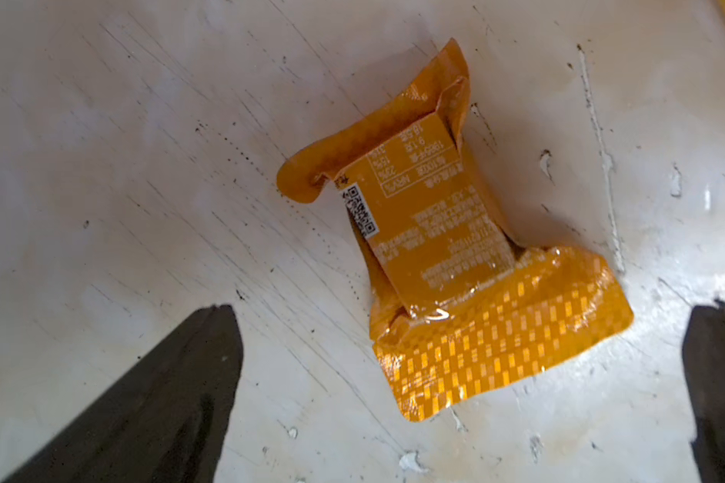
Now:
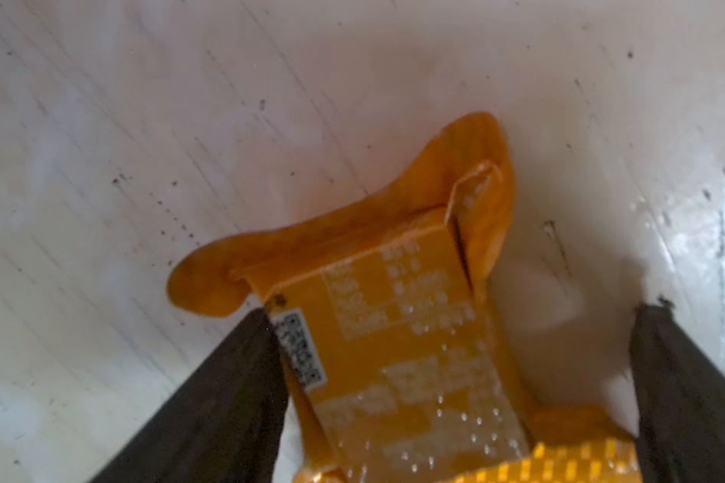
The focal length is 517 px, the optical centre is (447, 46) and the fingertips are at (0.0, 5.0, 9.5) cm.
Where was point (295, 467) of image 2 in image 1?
[367, 315]
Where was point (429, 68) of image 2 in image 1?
[382, 16]
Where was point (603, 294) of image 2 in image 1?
[518, 148]
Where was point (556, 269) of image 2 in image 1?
[485, 136]
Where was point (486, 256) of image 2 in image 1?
[459, 127]
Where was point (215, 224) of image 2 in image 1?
[262, 147]
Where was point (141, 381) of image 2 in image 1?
[222, 274]
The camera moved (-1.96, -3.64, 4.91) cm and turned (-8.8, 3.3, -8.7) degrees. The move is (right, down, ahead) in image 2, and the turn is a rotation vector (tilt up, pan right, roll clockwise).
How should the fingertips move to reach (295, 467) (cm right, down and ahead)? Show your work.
In image 1: (367, 315)
Lens distortion: small
With the camera's turn undone = (367, 315) rotated by (8.8, -3.3, 8.7) degrees = (310, 208)
Disparity in y = 208 - 467 = -259 px
Pixels from centre = 208 - 46 = 162 px
Depth = (focal length * move down - pixels from centre * move ahead) / disparity = (517 * (-3.64) - 162 * 4.91) / (-259) = (-1881.88 - 795.42) / (-259) = -2677.3 / (-259) = 10.3 cm
Right of the camera ~ -3.1 cm
Down from the camera ~ 7.9 cm
Offset = (right, down, depth) - fingertips = (-3.1, 7.9, 10.3) - (0.0, 5.0, 9.5) = (-3.1, 2.9, 0.8) cm
Would the fingertips close on that exact spot? no
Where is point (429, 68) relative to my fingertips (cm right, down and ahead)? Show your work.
In image 1: (382, 16)
Lens distortion: small
With the camera's turn undone = (382, 16) rotated by (8.8, -3.3, 8.7) degrees = (361, -78)
Disparity in y = -78 - 68 = -146 px
Pixels from centre = -78 - 46 = -124 px
Depth = (focal length * move down - pixels from centre * move ahead) / disparity = (517 * (-3.64) - (-124) * 4.91) / (-146) = (-1881.88 - (-608.84)) / (-146) = -1273.04 / (-146) = 8.7 cm
Right of the camera = (x - centre x) * depth / focal length = (429 - 447) * 8.7 / 517 = -0.3 cm
Down from the camera = (y - centre y) * depth / focal length = (68 - 46) * 8.7 / 517 = 0.4 cm
Offset = (right, down, depth) - fingertips = (-0.3, 0.4, 8.7) - (0.0, 5.0, 9.5) = (-0.3, -4.6, -0.8) cm
Would the fingertips close on that exact spot? no
